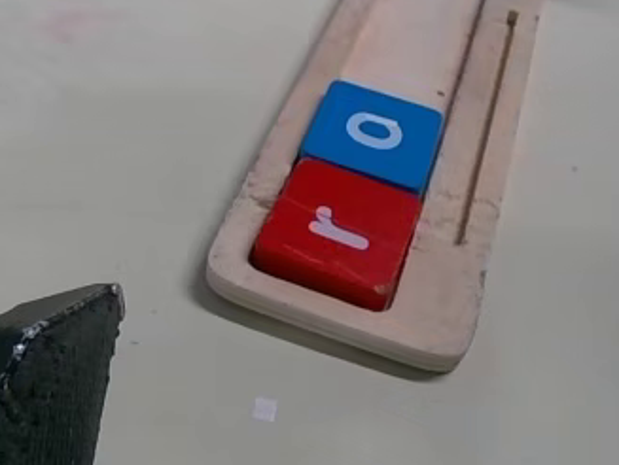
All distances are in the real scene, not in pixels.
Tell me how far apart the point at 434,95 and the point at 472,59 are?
22 millimetres

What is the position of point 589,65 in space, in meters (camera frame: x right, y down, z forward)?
(0.092, -0.055, 0.248)

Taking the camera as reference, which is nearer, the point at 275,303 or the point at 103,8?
the point at 275,303

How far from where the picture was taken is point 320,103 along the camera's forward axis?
0.676 feet

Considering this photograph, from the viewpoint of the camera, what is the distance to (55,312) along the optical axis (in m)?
0.082

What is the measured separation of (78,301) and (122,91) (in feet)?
0.412

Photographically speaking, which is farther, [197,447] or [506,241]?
[506,241]

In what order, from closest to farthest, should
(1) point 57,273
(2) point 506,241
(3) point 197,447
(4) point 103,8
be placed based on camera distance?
(3) point 197,447, (1) point 57,273, (2) point 506,241, (4) point 103,8

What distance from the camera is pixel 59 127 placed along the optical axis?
0.632 ft

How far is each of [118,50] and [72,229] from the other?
0.220 feet

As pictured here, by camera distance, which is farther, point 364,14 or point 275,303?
point 364,14

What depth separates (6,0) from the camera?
223 mm

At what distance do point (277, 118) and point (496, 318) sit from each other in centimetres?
8.0

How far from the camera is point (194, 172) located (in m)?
0.189

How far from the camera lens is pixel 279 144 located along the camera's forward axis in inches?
7.61

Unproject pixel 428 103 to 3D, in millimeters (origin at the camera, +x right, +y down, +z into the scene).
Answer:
(34, -37, 219)

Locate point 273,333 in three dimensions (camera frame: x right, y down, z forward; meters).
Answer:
(-0.008, 0.022, 0.162)

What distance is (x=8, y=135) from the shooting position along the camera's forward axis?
0.618ft

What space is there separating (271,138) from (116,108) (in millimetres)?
42

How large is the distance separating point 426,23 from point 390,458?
149mm

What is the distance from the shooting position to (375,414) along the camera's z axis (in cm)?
15.3

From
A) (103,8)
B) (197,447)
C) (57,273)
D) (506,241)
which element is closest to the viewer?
(197,447)

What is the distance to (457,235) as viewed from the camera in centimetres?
18.5
